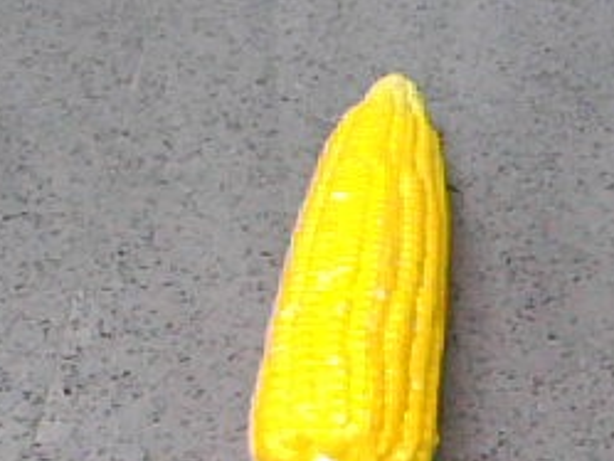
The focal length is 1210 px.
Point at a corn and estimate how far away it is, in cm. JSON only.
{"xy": [351, 371], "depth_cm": 31.4}
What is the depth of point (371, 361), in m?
0.315
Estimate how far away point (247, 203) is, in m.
0.427
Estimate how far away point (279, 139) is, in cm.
44.8
